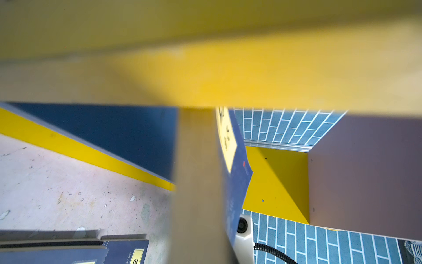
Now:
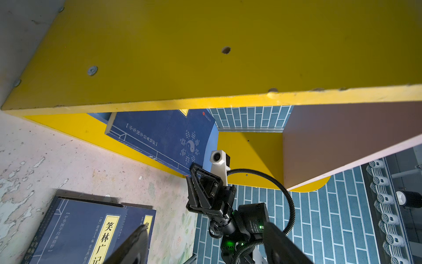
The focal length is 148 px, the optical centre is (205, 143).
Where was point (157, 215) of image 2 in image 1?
[150, 246]
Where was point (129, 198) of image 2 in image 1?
[113, 229]
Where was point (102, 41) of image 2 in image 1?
out of view
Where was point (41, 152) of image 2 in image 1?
out of view
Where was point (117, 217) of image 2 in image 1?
[92, 263]
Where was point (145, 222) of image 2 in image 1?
[133, 260]
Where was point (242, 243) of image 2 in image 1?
out of view
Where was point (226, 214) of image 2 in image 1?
out of view
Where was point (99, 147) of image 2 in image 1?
[73, 159]
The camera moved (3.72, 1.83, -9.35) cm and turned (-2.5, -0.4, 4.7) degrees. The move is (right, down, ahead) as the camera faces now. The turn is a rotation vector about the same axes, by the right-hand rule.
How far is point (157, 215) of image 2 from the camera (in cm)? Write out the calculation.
In image 1: (150, 246)
Lens distortion: small, but non-square pixels can throw off triangulation
Depth by eye ~ 48.1 cm
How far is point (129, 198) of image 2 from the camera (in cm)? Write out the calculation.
In image 1: (113, 229)
Lens distortion: small, but non-square pixels can throw off triangulation
Depth by eye ~ 37.0 cm
